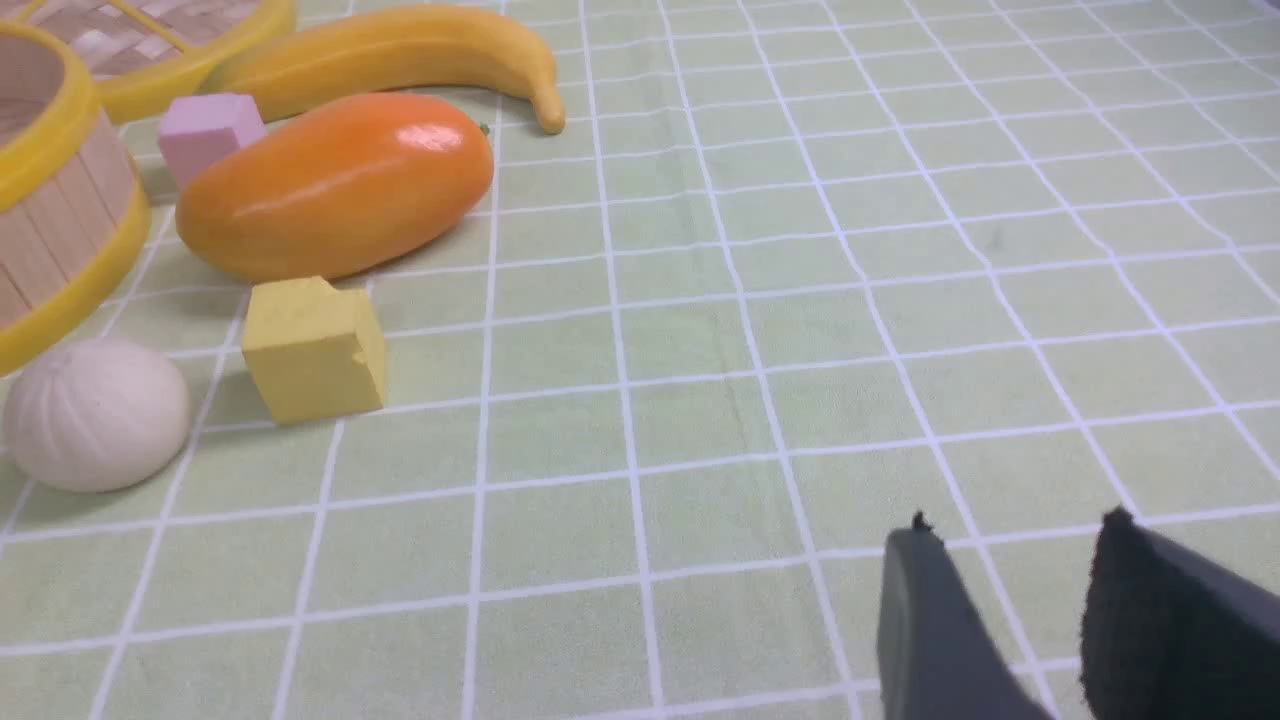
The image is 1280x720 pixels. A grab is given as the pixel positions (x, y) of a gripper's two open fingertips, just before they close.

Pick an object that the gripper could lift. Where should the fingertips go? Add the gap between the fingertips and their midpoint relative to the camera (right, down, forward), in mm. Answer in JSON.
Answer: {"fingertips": [[239, 381], [414, 355]], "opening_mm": 59, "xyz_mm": [-115, -3, 317]}

